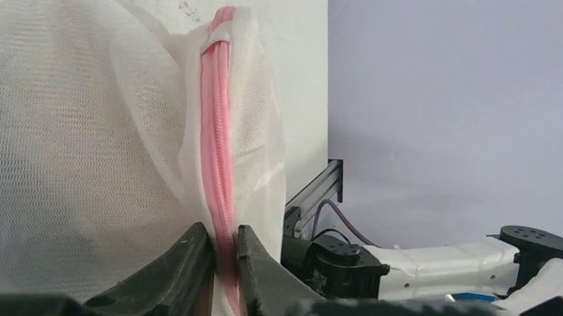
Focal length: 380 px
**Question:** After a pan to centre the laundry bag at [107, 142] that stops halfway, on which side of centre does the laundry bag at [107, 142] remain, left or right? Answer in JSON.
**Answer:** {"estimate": "left"}

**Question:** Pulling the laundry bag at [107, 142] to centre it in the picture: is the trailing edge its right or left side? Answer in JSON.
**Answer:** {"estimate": "left"}

